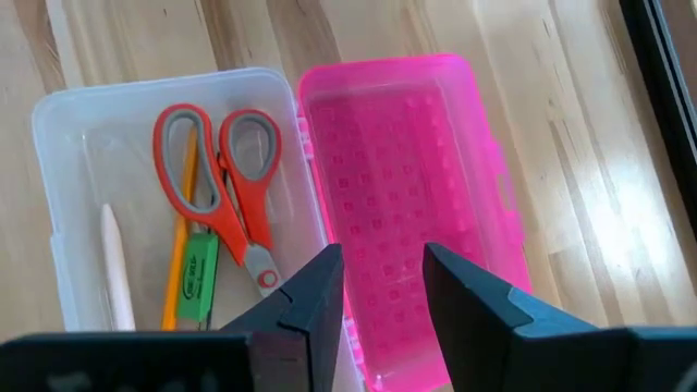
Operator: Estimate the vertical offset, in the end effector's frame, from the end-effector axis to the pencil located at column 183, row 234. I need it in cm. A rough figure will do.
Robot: down: 4 cm
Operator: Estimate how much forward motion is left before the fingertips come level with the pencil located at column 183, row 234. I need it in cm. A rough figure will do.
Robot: about 9 cm
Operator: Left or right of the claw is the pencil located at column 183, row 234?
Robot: left
